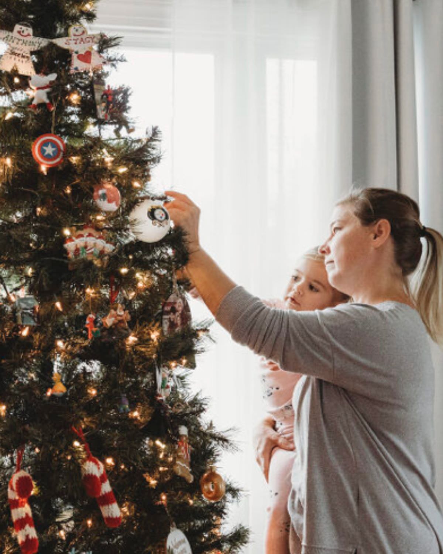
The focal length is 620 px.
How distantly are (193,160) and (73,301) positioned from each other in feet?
4.17

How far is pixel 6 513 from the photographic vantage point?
1.23m

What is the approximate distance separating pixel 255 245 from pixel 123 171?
1.12 m

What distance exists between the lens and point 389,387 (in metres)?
1.30

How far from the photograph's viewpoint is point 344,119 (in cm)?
240

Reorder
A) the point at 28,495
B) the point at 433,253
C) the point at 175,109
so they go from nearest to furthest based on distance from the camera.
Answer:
the point at 28,495 < the point at 433,253 < the point at 175,109

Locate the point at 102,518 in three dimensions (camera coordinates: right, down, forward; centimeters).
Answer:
(-24, 49, 127)

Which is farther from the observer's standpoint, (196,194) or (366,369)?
(196,194)

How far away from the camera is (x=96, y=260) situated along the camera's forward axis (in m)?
1.20

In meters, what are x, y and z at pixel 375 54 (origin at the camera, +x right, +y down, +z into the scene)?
(0.60, -0.88, 2.45)

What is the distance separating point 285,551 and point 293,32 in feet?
6.12

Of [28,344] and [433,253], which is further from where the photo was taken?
[433,253]

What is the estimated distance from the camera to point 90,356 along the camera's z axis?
1.31 metres

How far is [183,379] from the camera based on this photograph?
1528mm

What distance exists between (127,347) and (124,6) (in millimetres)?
1648

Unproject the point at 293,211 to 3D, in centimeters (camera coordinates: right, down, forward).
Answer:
(28, -26, 243)

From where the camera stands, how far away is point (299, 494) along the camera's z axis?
4.51ft

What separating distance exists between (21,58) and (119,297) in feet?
1.70

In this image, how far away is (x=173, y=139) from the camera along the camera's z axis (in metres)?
2.32

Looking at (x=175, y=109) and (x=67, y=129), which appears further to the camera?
(x=175, y=109)

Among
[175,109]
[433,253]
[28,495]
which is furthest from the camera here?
[175,109]

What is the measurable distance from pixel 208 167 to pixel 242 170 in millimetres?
131

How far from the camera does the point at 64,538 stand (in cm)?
131
